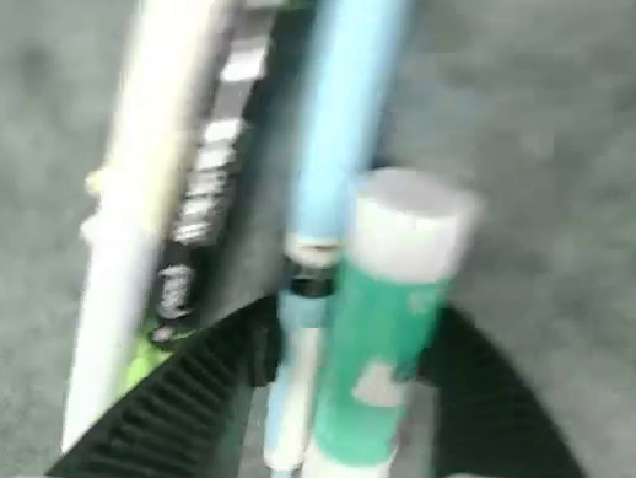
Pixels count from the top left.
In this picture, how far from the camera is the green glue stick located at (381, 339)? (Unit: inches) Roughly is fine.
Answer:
4 inches.
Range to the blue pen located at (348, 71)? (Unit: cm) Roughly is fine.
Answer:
9 centimeters.
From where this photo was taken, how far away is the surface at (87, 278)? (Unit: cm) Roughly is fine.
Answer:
12 centimeters.
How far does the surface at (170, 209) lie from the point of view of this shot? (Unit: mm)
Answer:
105 millimeters.
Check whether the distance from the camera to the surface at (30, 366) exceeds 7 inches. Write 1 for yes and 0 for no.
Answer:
0
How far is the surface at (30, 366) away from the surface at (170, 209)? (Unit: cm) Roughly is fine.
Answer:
6 centimeters.
